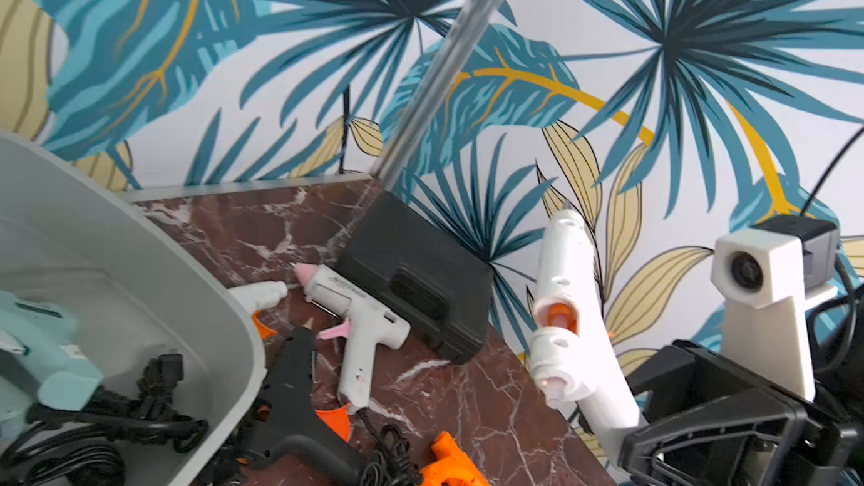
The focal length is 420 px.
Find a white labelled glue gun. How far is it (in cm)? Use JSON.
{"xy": [575, 369], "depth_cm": 17.5}
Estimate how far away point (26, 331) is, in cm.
29.5
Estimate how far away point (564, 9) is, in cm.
61.6
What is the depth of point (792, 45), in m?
0.494
